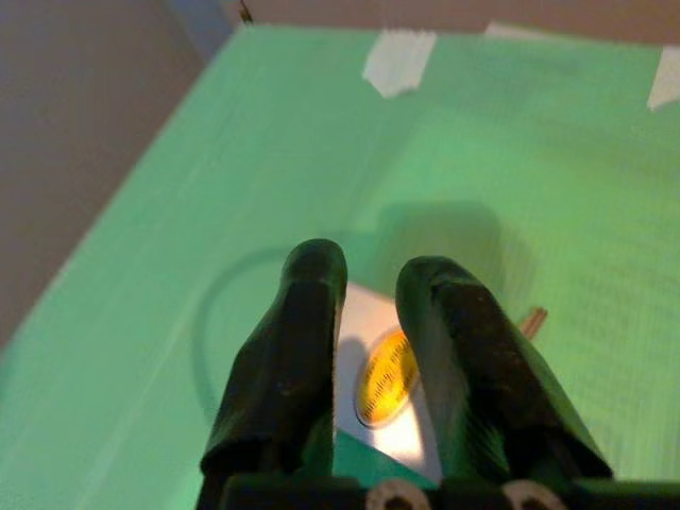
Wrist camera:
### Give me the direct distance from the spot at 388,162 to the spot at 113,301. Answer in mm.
about 131 mm

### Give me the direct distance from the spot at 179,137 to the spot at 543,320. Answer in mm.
about 187 mm

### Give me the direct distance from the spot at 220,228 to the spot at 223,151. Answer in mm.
about 44 mm

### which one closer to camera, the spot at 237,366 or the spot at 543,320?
the spot at 237,366

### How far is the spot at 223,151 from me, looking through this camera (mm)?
about 207 mm

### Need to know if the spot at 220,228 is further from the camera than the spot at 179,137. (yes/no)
no

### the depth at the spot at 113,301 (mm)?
about 180 mm

